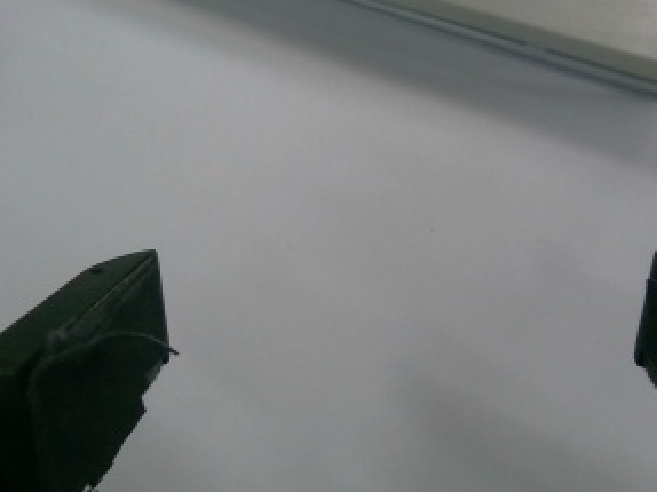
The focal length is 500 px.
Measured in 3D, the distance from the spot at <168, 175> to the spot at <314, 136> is 6 cm.
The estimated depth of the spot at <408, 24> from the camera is 24 cm.
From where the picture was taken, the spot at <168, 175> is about 21 cm away.
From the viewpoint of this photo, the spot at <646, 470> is 13 cm away.
